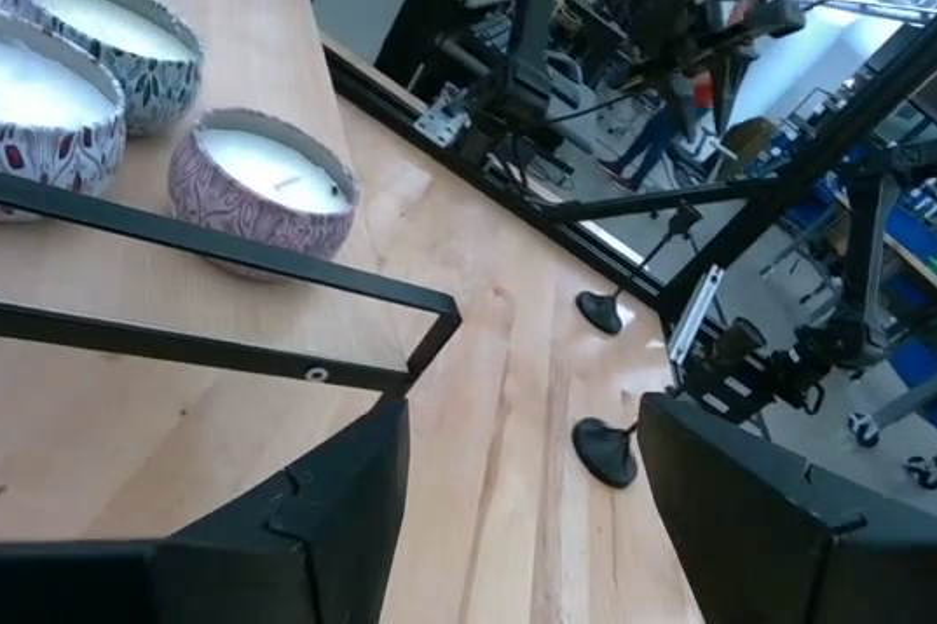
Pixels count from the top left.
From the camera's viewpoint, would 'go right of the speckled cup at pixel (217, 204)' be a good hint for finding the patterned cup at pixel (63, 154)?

No.

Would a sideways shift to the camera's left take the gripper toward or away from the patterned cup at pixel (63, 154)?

Toward.

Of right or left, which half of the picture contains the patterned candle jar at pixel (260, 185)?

Left.

